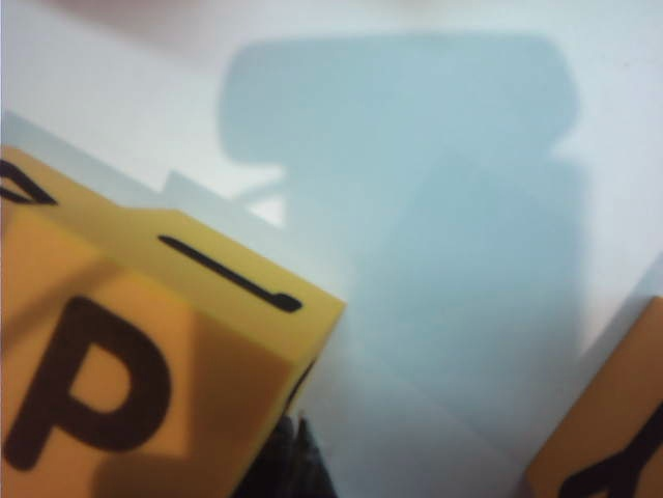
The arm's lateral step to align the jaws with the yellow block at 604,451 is 0.059 m right.
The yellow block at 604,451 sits 0.089 m from the camera.
